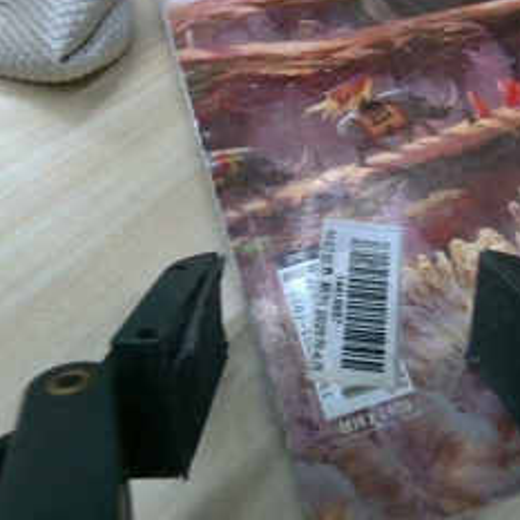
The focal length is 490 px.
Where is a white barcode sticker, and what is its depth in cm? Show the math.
Location: (358, 277)
Endpoints: (353, 385), (363, 223)
Apparent size = √((363 - 353)² + (385 - 223)²) = 162 px
Physical size ≈ 3.9 cm
Depth = focal length · physical size / apparent size = 490 · 3.9 / 162 = 11.8 cm
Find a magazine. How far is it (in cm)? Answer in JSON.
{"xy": [440, 123], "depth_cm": 13.5}
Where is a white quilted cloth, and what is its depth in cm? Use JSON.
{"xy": [30, 32], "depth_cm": 14.2}
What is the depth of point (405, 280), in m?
0.12
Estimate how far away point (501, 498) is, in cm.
9.5
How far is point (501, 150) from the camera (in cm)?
13.2
